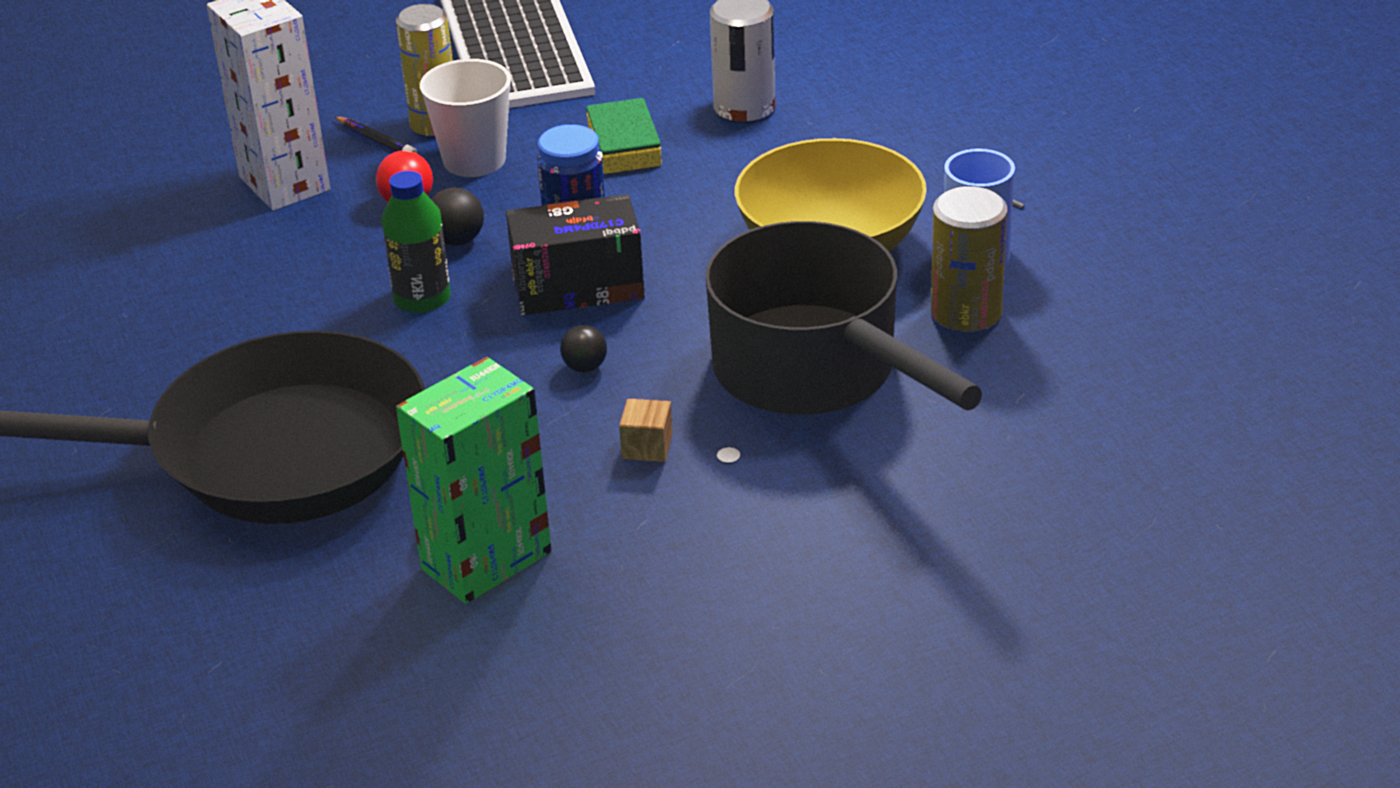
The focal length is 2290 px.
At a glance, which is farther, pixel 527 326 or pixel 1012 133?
pixel 1012 133

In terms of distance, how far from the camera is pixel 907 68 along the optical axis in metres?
2.499

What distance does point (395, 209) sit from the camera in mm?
2114

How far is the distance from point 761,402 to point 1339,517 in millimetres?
502

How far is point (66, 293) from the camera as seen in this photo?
2.218m

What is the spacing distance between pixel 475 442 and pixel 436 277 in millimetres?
423

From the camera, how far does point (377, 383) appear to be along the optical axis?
205.6cm

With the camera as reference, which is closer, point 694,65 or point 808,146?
point 808,146

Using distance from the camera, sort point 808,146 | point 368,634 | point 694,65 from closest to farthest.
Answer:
point 368,634 → point 808,146 → point 694,65

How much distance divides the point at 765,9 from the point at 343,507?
29.51 inches

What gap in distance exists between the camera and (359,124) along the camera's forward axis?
2.431 metres

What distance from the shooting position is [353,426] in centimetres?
202.7

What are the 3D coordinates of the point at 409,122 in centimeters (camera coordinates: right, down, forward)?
(-30.9, -28.9, 243.2)

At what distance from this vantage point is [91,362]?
212.6cm

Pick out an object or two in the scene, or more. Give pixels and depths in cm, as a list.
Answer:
- cube (646, 430): 195.7 cm
- bowl (834, 188): 226.9 cm

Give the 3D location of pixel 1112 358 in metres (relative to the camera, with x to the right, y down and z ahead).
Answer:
(0.373, -0.032, 2.069)

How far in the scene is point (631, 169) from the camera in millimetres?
2352

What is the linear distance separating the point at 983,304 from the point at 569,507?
438 mm
